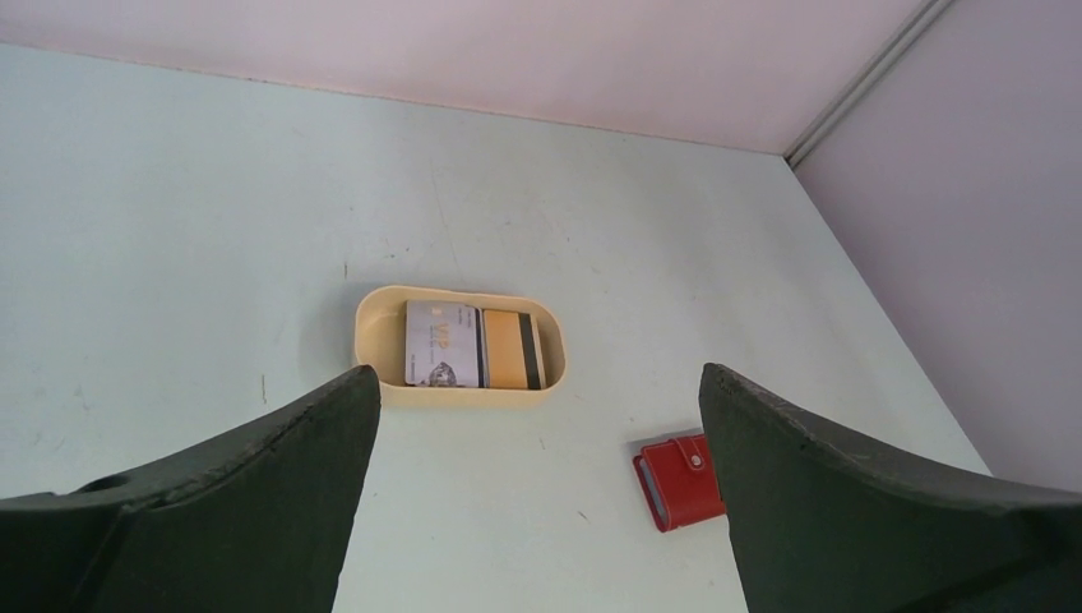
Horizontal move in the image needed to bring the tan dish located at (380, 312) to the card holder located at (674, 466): right.
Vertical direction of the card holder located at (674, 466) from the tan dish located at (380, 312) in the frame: down
